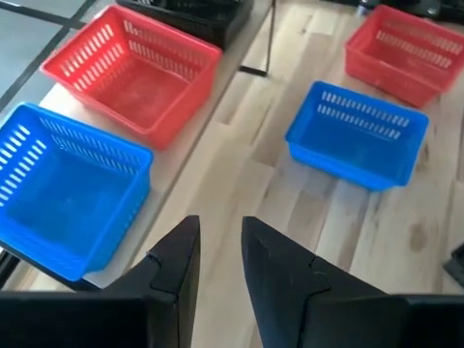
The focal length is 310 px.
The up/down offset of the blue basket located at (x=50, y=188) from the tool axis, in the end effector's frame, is 65 millimeters down.
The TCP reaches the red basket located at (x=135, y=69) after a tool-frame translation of 85 millimeters to the left, 49 millimeters up and 299 millimeters forward.
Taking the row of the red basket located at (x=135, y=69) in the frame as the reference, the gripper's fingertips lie below it.
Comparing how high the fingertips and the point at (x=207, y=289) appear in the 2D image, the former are higher.
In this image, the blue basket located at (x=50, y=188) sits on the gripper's left.
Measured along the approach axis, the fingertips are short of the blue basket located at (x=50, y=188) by 198 millimeters.
